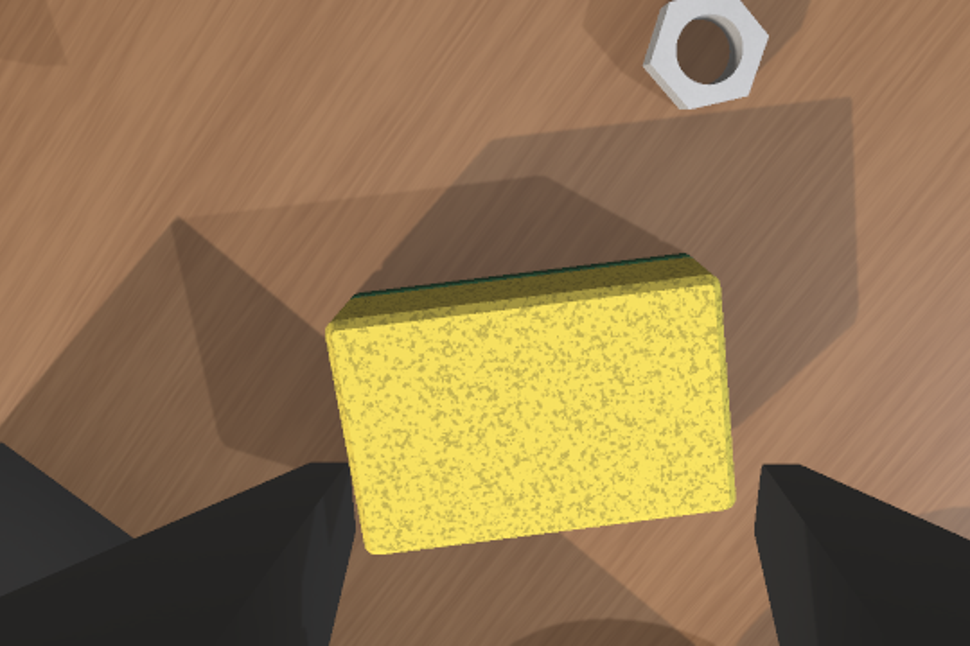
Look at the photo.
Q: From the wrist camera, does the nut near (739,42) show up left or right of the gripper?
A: right
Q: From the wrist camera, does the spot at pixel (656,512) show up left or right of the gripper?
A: right
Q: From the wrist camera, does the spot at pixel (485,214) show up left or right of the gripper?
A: left
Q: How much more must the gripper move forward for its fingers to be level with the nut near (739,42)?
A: 11.1 cm
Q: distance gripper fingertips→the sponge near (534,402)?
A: 7.4 cm
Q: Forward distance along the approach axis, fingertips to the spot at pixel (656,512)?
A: 6.7 cm
